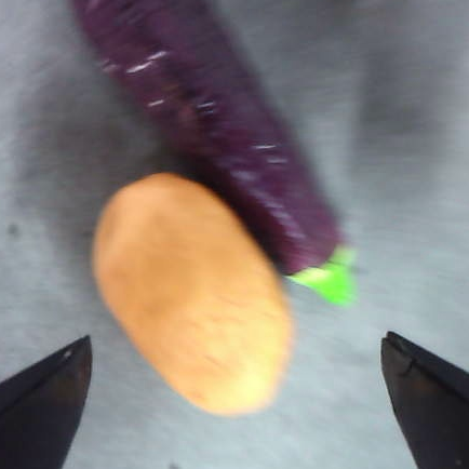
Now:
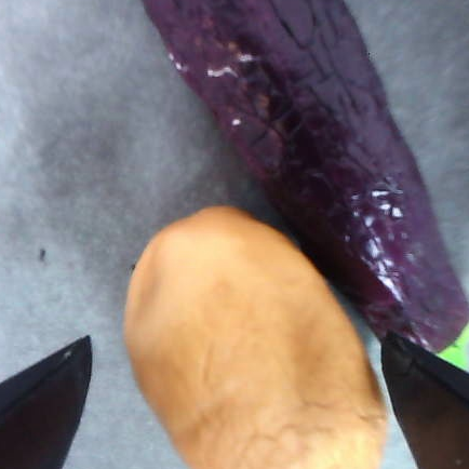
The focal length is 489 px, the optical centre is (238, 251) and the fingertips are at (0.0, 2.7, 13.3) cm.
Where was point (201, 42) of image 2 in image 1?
[126, 47]
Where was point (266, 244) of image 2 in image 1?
[192, 193]
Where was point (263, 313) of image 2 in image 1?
[190, 239]
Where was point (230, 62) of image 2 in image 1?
[147, 59]
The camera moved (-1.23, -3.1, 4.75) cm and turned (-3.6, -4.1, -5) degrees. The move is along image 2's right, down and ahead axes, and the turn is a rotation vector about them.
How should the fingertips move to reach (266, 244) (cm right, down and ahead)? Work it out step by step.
In image 1: (192, 193)
Lens distortion: small
Without the rotation = (192, 193) rotated by (3.6, 4.1, 5) degrees = (233, 160)
Disparity in y = 160 - 244 = -84 px
Pixels from centre = 160 - 251 = -91 px
Depth = (focal length * move down - pixels from centre * move ahead) / disparity = (489 * (-3.1) - (-91) * 4.75) / (-84) = (-1515.9 - (-432.25)) / (-84) = -1083.65 / (-84) = 12.9 cm
Right of the camera = (x - centre x) * depth / focal length = (266 - 238) * 12.9 / 489 = 0.7 cm
Down from the camera = (y - centre y) * depth / focal length = (244 - 251) * 12.9 / 489 = -0.2 cm
Offset = (right, down, depth) - fingertips = (0.7, -0.2, 12.9) - (0.0, 2.7, 13.3) = (0.7, -2.9, -0.4) cm
Between the fingers? no
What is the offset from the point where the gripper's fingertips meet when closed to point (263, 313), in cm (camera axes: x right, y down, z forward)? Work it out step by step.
In image 1: (190, 239)
Lens distortion: small
Without the rotation = (190, 239) rotated by (3.6, 4.1, 5) degrees = (228, 206)
Disparity in y = 206 - 313 = -107 px
Pixels from centre = 206 - 251 = -45 px
Depth = (focal length * move down - pixels from centre * move ahead) / disparity = (489 * (-3.1) - (-45) * 4.75) / (-107) = (-1515.9 - (-213.75)) / (-107) = -1302.15 / (-107) = 12.2 cm
Right of the camera = (x - centre x) * depth / focal length = (263 - 238) * 12.2 / 489 = 0.6 cm
Down from the camera = (y - centre y) * depth / focal length = (313 - 251) * 12.2 / 489 = 1.5 cm
Offset = (right, down, depth) - fingertips = (0.6, 1.5, 12.2) - (0.0, 2.7, 13.3) = (0.6, -1.2, -1.1) cm
Between the fingers? maybe
